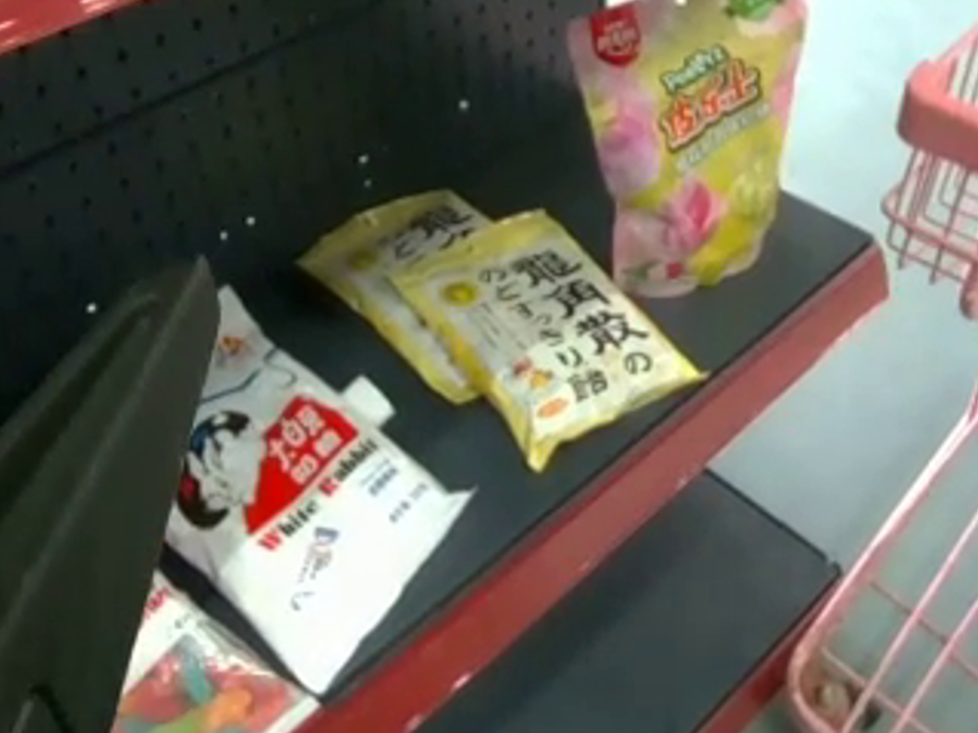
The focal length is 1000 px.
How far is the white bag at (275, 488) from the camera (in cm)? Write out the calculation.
Physical size ≈ 11.9 cm
Edge pixels: (202, 572), (349, 403)
Size in pixels = √((349 − 202)² + (572 − 403)²) = 224 px
Distance from the camera = focal length × physical size / size in pixels = 1000 × 11.9 / 224 = 53.1 cm
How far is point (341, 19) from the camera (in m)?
0.66
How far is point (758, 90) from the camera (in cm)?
64.0
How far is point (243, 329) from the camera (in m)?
0.61
